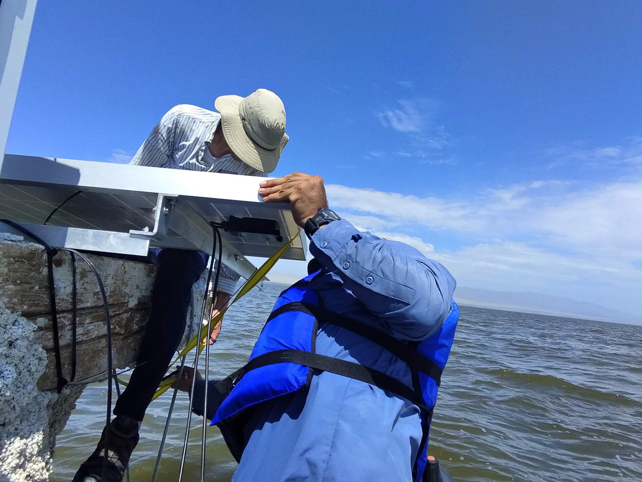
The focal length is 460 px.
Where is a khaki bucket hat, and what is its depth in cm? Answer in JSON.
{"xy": [254, 127], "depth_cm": 149.6}
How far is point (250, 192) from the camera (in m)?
1.052
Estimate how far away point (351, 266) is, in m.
0.946
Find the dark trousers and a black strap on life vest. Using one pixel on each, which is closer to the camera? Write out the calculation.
Dark trousers: at (161, 328), depth ≈ 126.9 cm
Black strap on life vest: at (327, 367), depth ≈ 91.4 cm
Compare the depths: 91.4 < 126.9
Answer: black strap on life vest
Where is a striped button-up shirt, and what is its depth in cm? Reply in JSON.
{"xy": [191, 155], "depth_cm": 151.1}
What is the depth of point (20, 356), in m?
0.823
